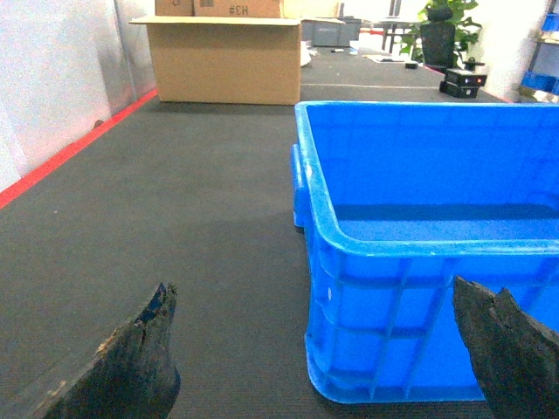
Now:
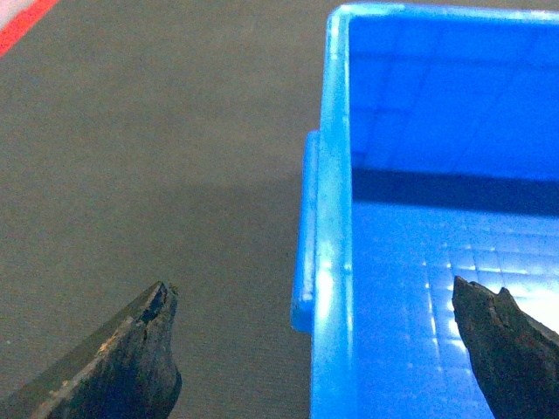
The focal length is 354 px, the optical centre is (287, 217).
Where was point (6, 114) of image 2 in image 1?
[68, 193]
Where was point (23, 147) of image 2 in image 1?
[83, 209]
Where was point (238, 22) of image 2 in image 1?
[230, 142]
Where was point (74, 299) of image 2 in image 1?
[133, 281]
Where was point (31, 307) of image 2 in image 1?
[101, 287]
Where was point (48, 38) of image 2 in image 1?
[94, 155]
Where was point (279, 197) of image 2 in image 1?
[271, 224]
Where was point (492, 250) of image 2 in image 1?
[415, 240]
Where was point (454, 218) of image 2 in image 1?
[389, 226]
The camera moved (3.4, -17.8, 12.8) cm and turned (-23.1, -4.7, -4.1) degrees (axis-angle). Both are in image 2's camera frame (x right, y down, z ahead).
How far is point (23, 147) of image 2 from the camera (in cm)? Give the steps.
In image 1: (83, 209)
Lens distortion: small
Corrected for the turn = (83, 209) rotated by (23.1, 4.7, 4.1) degrees = (108, 45)
Disparity in y = 45 − 147 = -102 px
Pixels from centre = 45 − 217 = -172 px
Depth = (focal length × move down − pixels from centre × move ahead) ÷ disparity = (354 × (-17.8) − (-172) × 12.8) ÷ (-102) = (-6301.2 − (-2201.6)) ÷ (-102) = -4099.6 ÷ (-102) = 40.2 cm
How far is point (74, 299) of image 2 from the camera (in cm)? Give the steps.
In image 1: (133, 281)
Lens distortion: small
Corrected for the turn = (133, 281) rotated by (23.1, 4.7, 4.1) degrees = (166, 126)
Disparity in y = 126 − 299 = -173 px
Pixels from centre = 126 − 217 = -91 px
Depth = (focal length × move down − pixels from centre × move ahead) ÷ disparity = (354 × (-17.8) − (-91) × 12.8) ÷ (-173) = (-6301.2 − (-1164.8)) ÷ (-173) = -5136.4 ÷ (-173) = 29.7 cm
